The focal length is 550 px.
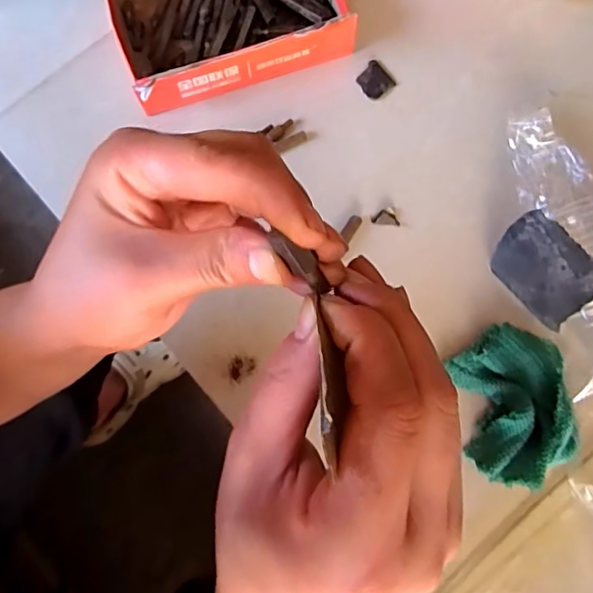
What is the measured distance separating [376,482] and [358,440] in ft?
0.037

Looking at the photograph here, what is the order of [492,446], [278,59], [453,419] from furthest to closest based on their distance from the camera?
1. [278,59]
2. [492,446]
3. [453,419]

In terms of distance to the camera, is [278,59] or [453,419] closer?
[453,419]

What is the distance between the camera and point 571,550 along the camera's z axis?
0.433m

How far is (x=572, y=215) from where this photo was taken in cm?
42.5

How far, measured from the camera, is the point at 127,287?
7.42 inches

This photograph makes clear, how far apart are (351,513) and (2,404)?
0.228 meters

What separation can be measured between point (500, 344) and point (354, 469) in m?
0.328

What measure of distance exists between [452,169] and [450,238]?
0.065 m

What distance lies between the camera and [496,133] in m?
0.491

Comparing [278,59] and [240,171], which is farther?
[278,59]

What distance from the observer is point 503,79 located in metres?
0.507

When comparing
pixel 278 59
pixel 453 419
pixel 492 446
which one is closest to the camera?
pixel 453 419

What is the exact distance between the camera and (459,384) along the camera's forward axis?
17.98 inches

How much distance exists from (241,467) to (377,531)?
0.179ft

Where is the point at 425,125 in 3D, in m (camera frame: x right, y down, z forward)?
(0.120, -0.162, 0.501)

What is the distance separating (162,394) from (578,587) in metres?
0.692

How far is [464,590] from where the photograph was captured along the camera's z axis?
429 mm

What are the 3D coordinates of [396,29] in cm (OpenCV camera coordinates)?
(10.0, -26.9, 52.8)

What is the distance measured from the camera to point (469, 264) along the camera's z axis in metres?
0.485

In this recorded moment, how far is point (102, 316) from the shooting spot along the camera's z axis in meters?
0.202

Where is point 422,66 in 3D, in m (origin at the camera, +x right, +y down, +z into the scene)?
(0.123, -0.225, 0.515)
